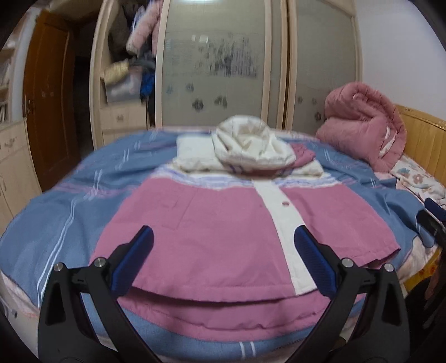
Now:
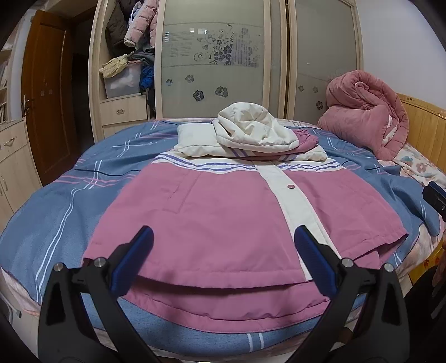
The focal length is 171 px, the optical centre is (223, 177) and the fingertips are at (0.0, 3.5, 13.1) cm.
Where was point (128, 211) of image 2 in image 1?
[128, 225]
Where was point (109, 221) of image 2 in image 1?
[111, 235]
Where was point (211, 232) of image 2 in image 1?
[208, 248]
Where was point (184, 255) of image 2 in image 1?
[183, 270]
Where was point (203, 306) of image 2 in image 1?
[199, 316]
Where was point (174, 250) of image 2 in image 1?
[173, 265]
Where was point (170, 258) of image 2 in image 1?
[169, 272]
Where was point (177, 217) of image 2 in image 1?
[175, 233]
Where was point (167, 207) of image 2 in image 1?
[166, 223]
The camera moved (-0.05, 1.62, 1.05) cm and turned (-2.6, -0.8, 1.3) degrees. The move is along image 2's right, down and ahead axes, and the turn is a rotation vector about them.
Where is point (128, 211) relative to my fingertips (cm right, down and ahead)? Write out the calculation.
Match in image 1: (128, 225)
Lens distortion: too large to triangulate
Depth ≈ 19.6 cm
Right of the camera ≈ -12.5 cm
Down from the camera ≈ 4.5 cm
From the fingertips = (right, down, depth) - fingertips = (-12.5, 4.5, 19.6) - (0.0, 3.5, 13.1) = (-12.5, 1.0, 6.5) cm
Between the fingers? no
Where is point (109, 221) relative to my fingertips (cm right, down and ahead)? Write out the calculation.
Match in image 1: (111, 235)
Lens distortion: too large to triangulate
Depth ≈ 17.2 cm
Right of the camera ≈ -14.1 cm
Down from the camera ≈ 5.4 cm
From the fingertips = (right, down, depth) - fingertips = (-14.1, 5.4, 17.2) - (0.0, 3.5, 13.1) = (-14.1, 1.9, 4.1) cm
Between the fingers? no
